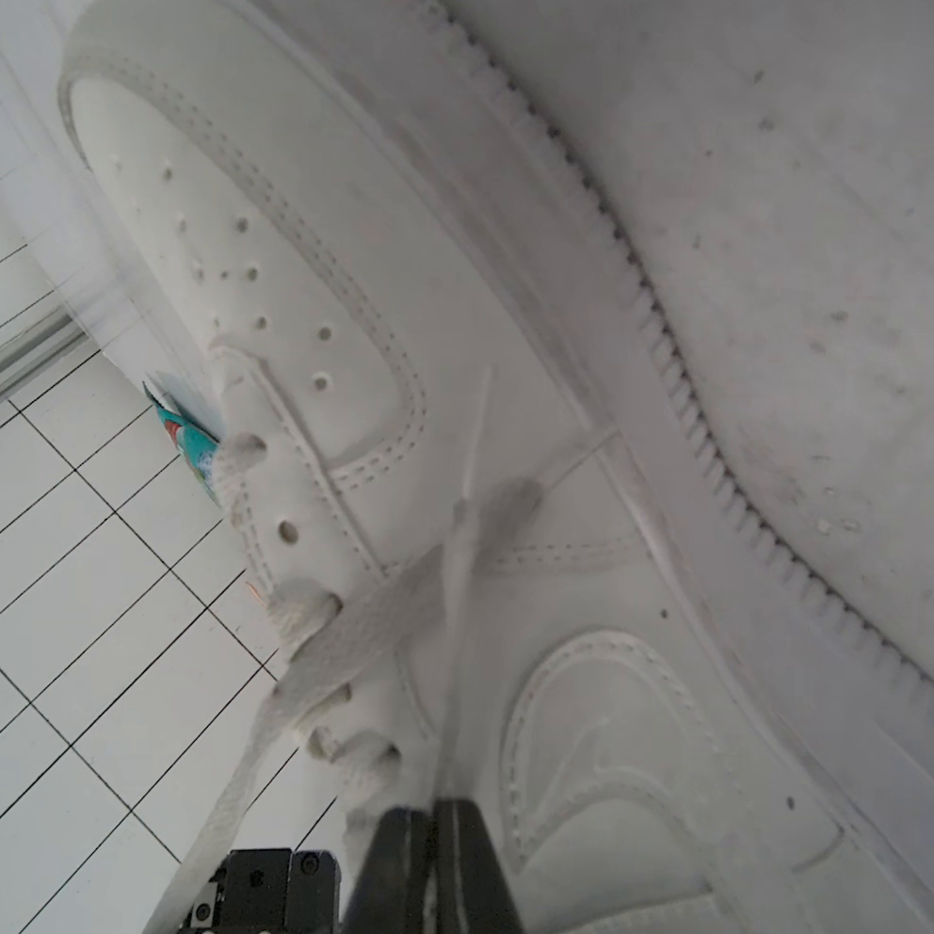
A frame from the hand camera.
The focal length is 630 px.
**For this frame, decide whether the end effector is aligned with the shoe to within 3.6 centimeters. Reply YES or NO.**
NO

